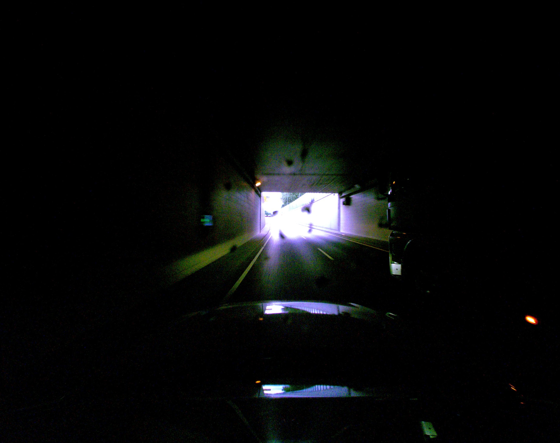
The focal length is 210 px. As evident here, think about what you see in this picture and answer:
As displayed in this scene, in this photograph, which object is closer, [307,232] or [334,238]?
[334,238]

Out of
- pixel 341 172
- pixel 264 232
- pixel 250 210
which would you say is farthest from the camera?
pixel 264 232

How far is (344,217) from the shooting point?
21.8m

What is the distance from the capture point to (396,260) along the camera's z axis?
4.34 m

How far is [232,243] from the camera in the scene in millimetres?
9824

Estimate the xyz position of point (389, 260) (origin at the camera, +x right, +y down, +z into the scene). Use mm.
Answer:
(2435, 925, 4820)

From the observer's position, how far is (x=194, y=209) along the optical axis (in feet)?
18.2

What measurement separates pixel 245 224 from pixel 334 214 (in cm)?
1610

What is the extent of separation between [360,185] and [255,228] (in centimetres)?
966

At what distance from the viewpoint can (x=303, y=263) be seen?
24.4 feet

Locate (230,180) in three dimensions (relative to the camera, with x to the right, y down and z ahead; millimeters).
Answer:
(-2396, -1768, 9421)

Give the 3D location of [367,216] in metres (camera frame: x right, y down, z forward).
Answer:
(6.43, -0.28, 16.16)

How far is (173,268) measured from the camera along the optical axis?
4.54 metres

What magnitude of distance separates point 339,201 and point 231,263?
1868cm

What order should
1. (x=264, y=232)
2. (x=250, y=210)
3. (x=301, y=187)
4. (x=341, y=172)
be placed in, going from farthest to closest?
(x=264, y=232) > (x=301, y=187) > (x=250, y=210) > (x=341, y=172)

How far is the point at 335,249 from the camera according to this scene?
10742 mm

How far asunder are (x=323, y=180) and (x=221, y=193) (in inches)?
405

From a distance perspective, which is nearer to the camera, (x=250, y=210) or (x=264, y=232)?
(x=250, y=210)

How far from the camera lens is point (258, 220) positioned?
828 inches

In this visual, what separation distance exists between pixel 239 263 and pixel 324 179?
35.8 feet

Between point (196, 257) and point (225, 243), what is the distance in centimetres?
304

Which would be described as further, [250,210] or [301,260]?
[250,210]

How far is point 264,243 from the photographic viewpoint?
1409cm
